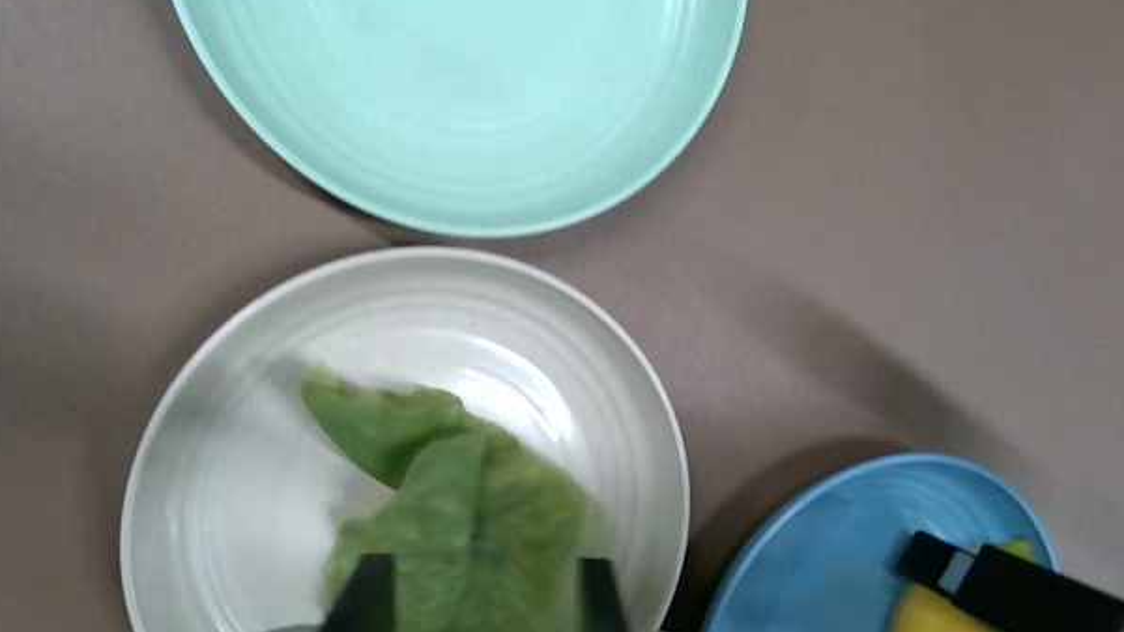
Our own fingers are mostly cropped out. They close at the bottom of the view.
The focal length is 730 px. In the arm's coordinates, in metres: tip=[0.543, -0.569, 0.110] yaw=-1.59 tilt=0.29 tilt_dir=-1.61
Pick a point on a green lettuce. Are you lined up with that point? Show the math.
Green lettuce: pixel (462, 554)
Where the gripper would land: (424, 499)
Gap right in the image ≈ 0.013 m
Gap up in the image ≈ -0.023 m
Image right, in the arm's axes = (cos(yaw), sin(yaw)) = (cos(-1.59), sin(-1.59)) = (-0.019, -1.000)
Image up, in the arm's axes = (-sin(yaw), cos(yaw)) = (1.000, -0.019)
Move = gap right × image right + gap up × image up = 0.013 × (-0.019, -1.000) + (-0.023) × (1.000, -0.019) = (-0.023, -0.013) m
Goal = tip + move = (0.543, -0.569) + (-0.023, -0.013) = (0.520, -0.582) m
Distance to move = √((-0.023)² + (-0.013)²) = 0.026 m
Lined up (within 0.02 m)? 0.026 ≥ 0.02, so no
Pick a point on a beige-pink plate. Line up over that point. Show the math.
Beige-pink plate: pixel (225, 487)
Where the gripper would land: (424, 499)
Gap right in the image ≈ -0.066 m
Gap up in the image ≈ 0.008 m
Image right, in the arm's axes = (cos(yaw), sin(yaw)) = (cos(-1.59), sin(-1.59)) = (-0.019, -1.000)
Image up, in the arm's axes = (-sin(yaw), cos(yaw)) = (1.000, -0.019)
Move = gap right × image right + gap up × image up = -0.066 × (-0.019, -1.000) + 0.008 × (1.000, -0.019) = (0.009, 0.066) m
Goal = tip + move = (0.543, -0.569) + (0.009, 0.066) = (0.552, -0.503) m
Distance to move = √(0.009² + 0.066²) = 0.067 m
Already lined up (within 0.02 m)? 0.067 ≥ 0.02, so no
